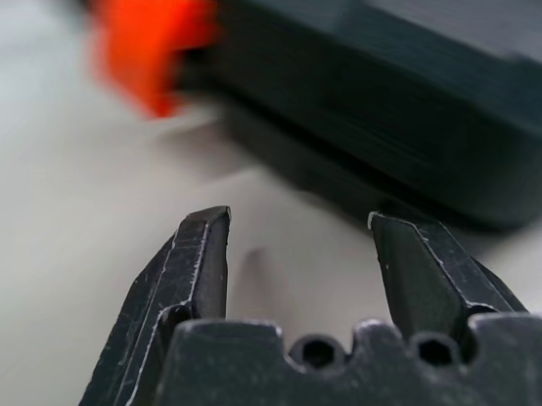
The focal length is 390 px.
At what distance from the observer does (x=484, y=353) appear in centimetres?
5.5

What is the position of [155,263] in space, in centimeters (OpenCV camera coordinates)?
(-2.1, 1.1, 7.2)

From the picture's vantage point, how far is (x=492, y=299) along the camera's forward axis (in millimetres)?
63

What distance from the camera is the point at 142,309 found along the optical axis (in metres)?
0.064

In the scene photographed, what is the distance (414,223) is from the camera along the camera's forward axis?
83 millimetres

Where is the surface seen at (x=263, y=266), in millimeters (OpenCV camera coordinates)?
(-2, 19, 119)

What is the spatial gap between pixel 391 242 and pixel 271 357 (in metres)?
0.048

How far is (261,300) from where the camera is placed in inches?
4.39

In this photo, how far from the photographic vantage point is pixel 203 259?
0.072 meters

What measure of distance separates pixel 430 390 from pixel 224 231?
0.057 meters

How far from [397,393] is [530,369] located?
0.064 ft

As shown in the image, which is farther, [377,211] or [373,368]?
[377,211]

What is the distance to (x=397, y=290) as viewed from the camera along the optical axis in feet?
0.285

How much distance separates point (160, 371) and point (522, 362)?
52mm

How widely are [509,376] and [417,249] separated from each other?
0.029 metres

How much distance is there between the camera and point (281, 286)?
11.5 centimetres

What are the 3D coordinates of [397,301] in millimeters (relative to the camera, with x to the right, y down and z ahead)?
(29, 22, 87)

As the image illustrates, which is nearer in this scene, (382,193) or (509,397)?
(509,397)

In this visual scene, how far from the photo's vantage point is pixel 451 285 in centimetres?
6.6
